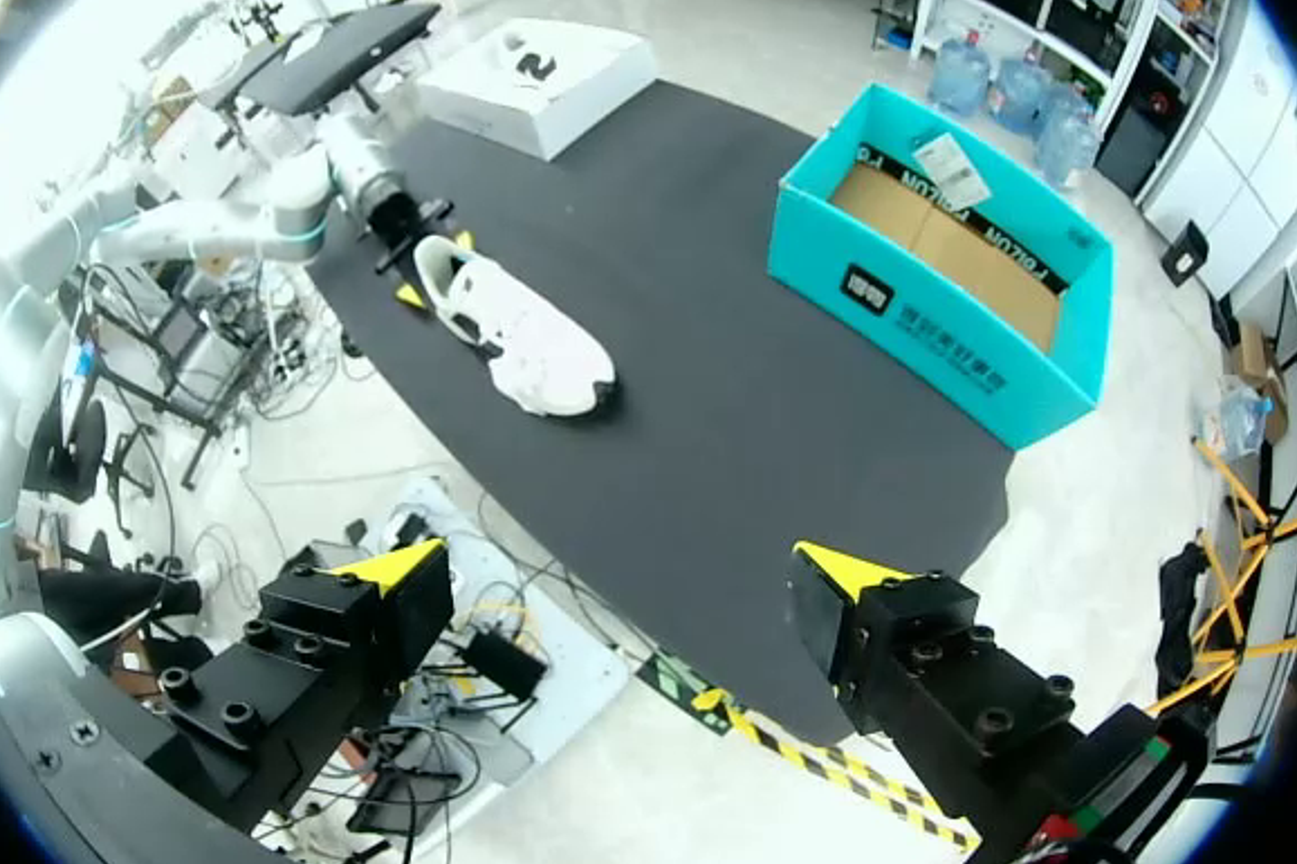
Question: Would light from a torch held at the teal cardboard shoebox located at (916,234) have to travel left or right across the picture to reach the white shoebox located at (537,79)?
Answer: left

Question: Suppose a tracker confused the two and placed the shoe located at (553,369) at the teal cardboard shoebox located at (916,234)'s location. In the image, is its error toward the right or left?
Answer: right

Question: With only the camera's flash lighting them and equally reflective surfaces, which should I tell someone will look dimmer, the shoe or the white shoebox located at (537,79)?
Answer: the white shoebox

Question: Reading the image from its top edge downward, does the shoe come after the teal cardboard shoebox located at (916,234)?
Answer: yes

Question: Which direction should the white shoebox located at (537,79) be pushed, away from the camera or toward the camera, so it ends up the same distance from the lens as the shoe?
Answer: toward the camera

